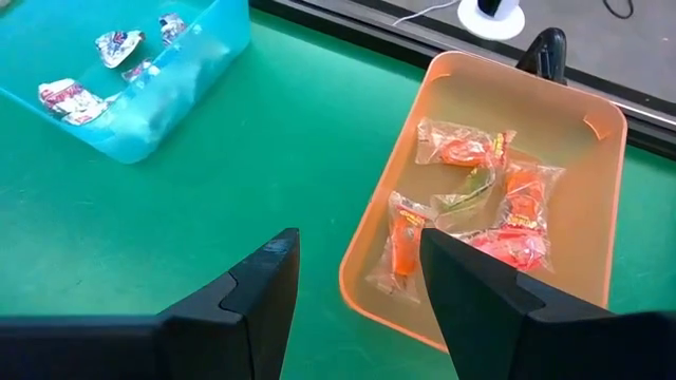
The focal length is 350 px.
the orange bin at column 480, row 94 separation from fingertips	20 centimeters
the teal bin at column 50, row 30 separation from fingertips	40 centimeters
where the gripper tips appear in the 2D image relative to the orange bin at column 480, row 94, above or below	below
